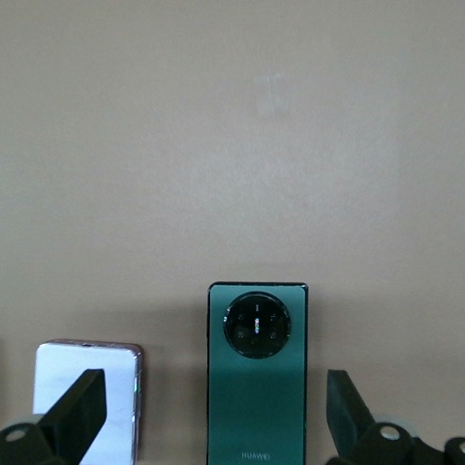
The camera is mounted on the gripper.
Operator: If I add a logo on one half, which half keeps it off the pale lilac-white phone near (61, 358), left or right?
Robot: right
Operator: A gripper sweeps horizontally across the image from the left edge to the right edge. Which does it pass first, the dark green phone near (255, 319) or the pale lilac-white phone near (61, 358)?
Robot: the pale lilac-white phone
